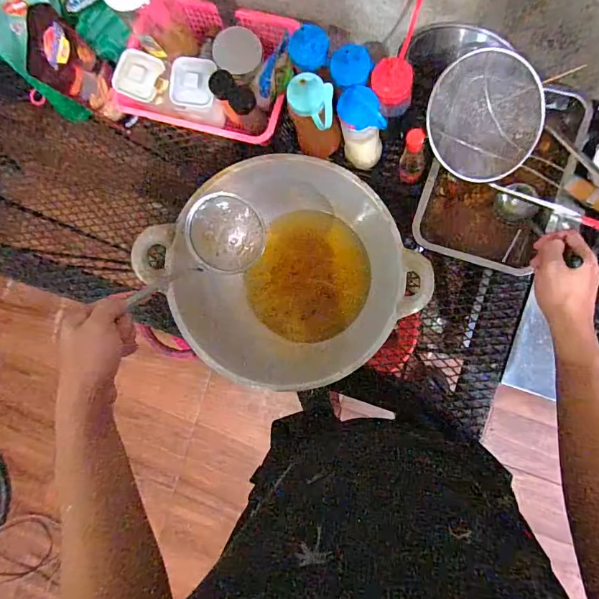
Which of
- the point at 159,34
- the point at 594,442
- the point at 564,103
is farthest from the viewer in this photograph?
the point at 159,34

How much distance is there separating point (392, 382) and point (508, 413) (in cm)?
83.7

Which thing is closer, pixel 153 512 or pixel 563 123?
pixel 563 123

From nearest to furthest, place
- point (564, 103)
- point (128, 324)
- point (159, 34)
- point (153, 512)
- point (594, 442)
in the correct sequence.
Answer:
point (594, 442) → point (128, 324) → point (564, 103) → point (159, 34) → point (153, 512)

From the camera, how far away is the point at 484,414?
0.689m

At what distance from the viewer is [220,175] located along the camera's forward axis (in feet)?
2.261

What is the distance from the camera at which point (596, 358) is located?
41.9 centimetres

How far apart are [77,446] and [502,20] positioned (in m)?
0.772

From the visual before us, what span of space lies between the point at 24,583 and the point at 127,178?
1.827m

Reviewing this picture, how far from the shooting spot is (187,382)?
1.551 meters

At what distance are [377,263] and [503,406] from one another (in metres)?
0.954

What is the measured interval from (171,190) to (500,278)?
0.644 metres

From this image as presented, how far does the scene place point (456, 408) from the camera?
701 millimetres

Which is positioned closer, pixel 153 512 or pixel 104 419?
pixel 104 419

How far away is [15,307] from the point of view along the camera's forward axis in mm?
1779

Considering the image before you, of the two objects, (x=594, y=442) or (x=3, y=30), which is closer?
(x=594, y=442)

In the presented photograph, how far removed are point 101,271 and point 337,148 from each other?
51.7cm

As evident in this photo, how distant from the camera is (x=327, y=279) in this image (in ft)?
2.522

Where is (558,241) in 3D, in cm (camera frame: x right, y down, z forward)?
(32.5, -7.2, 50.2)

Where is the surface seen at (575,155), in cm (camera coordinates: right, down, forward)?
(43.3, -22.4, 62.6)

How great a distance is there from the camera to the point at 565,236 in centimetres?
51.3

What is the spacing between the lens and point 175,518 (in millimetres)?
1545

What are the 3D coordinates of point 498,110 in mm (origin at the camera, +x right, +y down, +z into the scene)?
(325, -305, 661)
